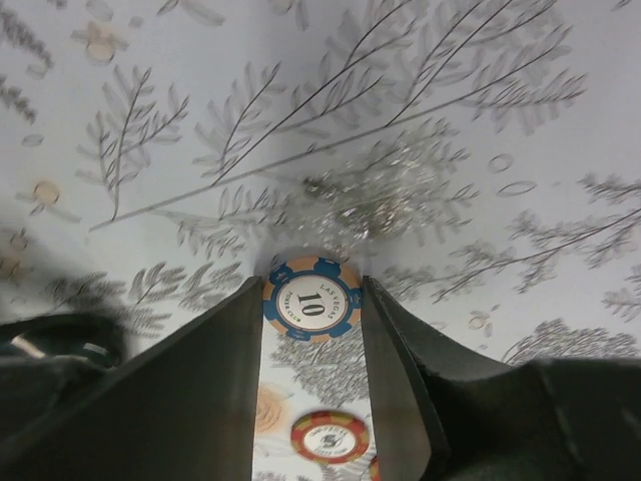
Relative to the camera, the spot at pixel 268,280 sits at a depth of 149 millimetres.
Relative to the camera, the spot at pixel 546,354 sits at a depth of 166 millimetres.
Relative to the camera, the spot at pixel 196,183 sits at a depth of 134 millimetres.
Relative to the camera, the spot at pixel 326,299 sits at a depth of 152 millimetres.
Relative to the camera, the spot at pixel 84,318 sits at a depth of 151 millimetres.
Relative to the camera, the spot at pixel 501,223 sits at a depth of 137 millimetres.
